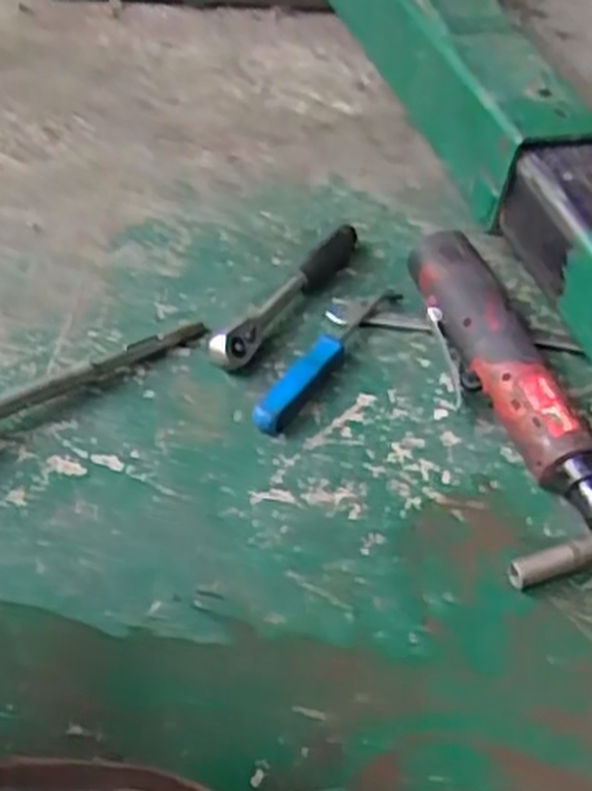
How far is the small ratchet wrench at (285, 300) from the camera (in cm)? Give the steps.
Edge pixels: (215, 363), (357, 240)
Physical size across the line of sight ≈ 14.8 cm
Apparent size = sqrt((357 - 215)^2 + (363 - 240)^2) = 188 px
Focal length ≈ 930 px
Depth = focal length * physical size / apparent size = 930 * 14.8 / 188 = 73.2 cm
